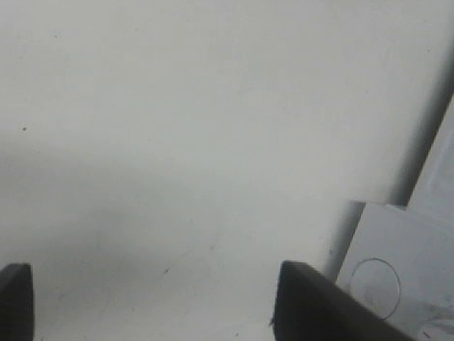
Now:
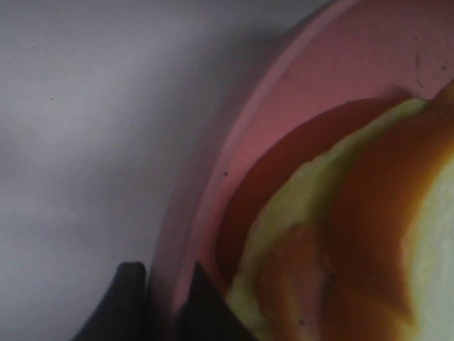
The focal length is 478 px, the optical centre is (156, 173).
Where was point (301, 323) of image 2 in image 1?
out of view
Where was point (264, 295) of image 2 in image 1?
out of view
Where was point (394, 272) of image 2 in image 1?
out of view
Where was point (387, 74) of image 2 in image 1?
out of view
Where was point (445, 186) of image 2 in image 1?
out of view
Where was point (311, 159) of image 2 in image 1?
out of view
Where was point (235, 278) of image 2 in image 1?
out of view
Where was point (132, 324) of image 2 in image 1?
on the gripper
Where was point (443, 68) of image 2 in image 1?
out of view
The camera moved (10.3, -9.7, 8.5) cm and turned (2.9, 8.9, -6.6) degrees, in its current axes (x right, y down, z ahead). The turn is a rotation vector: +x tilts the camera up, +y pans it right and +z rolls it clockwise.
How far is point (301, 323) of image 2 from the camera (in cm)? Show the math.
Match in image 1: out of view, so can't triangulate
Depth: about 11.9 cm
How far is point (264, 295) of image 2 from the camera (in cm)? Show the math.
Match in image 1: out of view, so can't triangulate
Depth: about 12.1 cm
